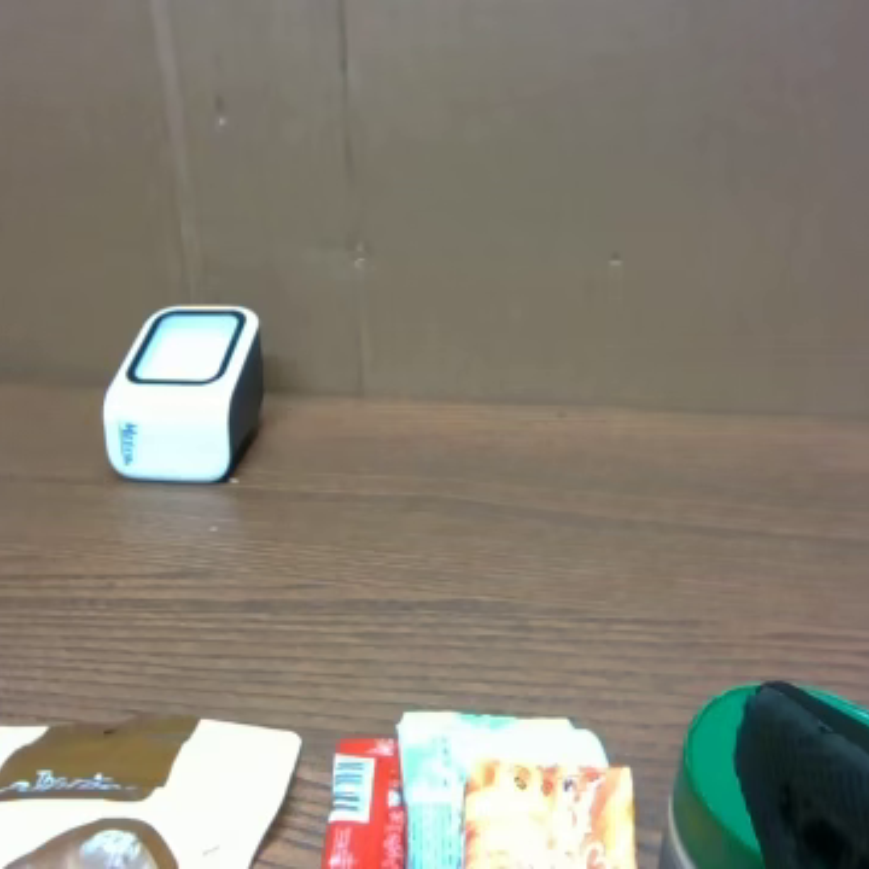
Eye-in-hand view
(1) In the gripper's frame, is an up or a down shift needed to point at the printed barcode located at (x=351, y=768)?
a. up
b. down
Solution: b. down
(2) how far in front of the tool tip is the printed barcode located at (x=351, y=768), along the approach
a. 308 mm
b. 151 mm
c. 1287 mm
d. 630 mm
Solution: b. 151 mm
